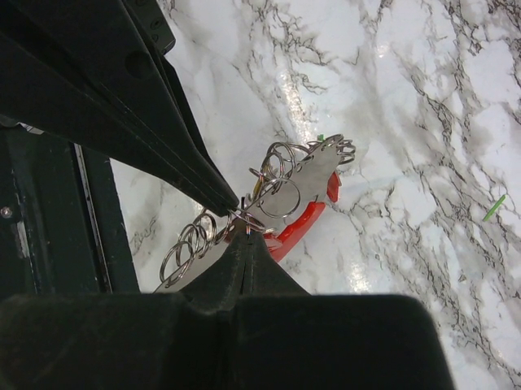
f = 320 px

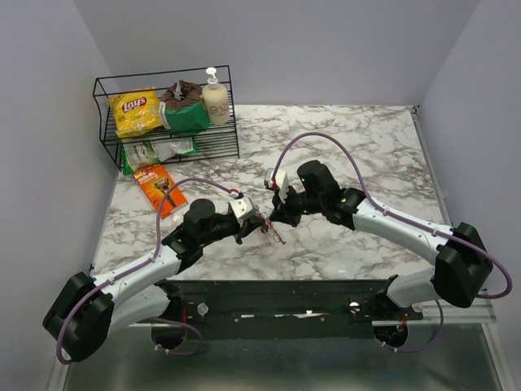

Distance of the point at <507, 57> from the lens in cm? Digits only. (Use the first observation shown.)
27.7
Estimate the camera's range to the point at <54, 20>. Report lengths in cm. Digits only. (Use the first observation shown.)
7.6
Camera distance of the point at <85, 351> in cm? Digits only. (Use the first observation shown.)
3.1
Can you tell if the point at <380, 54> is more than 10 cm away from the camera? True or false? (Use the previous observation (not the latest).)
True
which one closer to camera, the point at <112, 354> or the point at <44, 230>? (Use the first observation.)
point at <112, 354>
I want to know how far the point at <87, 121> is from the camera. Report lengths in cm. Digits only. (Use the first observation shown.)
9.9
